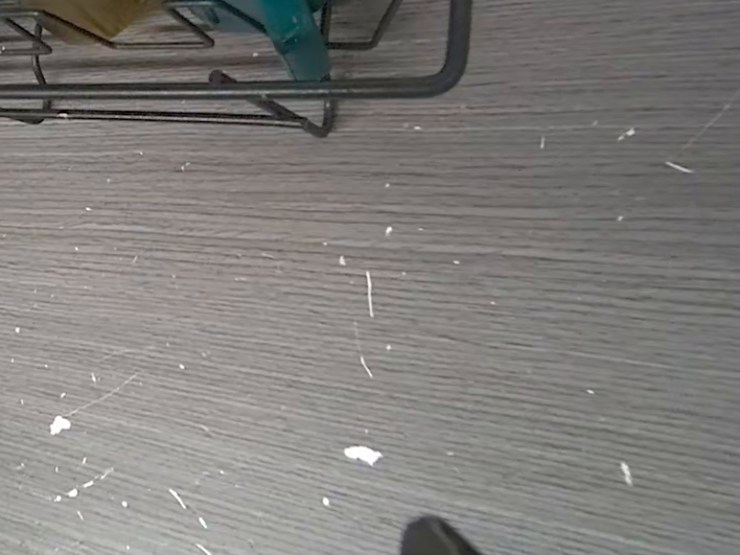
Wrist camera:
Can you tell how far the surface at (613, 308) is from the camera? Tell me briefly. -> Maybe 0.296 metres.
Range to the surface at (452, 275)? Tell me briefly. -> Maybe 0.304 metres.
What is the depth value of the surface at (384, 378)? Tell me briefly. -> It's roughly 0.303 metres from the lens.
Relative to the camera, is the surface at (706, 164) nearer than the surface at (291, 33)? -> nope
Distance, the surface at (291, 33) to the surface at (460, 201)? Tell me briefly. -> I'd say 0.100 metres.
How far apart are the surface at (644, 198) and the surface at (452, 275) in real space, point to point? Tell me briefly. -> About 0.067 metres, straight-line.
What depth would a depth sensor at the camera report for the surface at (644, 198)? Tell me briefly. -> Roughly 0.299 metres.
